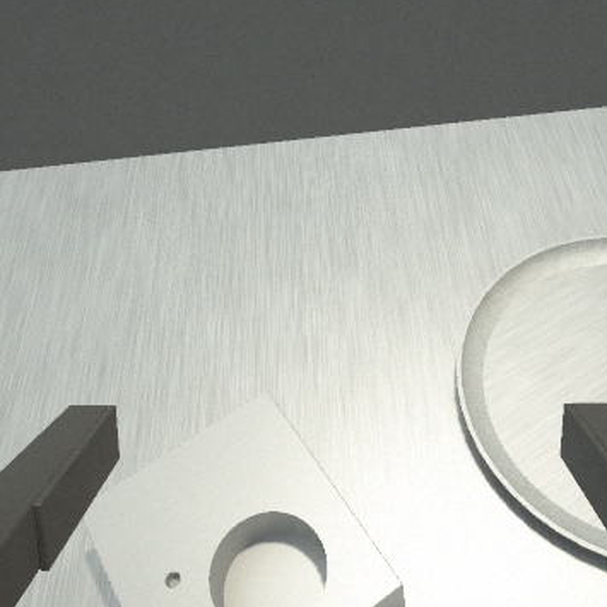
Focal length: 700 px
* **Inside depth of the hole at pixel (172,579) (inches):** 0.2 inches
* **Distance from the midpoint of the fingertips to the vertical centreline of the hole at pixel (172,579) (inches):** 2.2 inches
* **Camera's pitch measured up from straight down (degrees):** 36°
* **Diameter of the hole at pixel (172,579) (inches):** 0.2 inches
